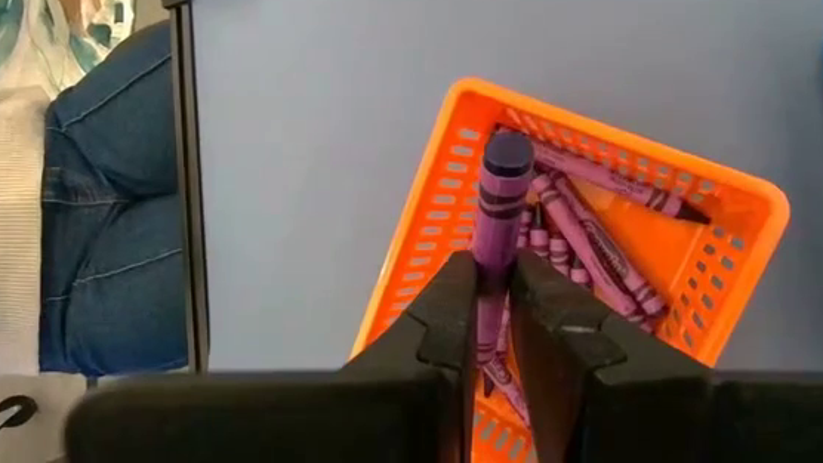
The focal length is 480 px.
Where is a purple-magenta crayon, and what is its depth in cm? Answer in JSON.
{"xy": [505, 172], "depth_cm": 8.4}
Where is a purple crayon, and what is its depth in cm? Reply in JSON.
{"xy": [628, 277], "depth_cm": 19.4}
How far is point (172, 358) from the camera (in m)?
0.542
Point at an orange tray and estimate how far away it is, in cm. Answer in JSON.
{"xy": [703, 262], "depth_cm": 17.7}
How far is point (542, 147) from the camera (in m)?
0.196
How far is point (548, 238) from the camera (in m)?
0.209
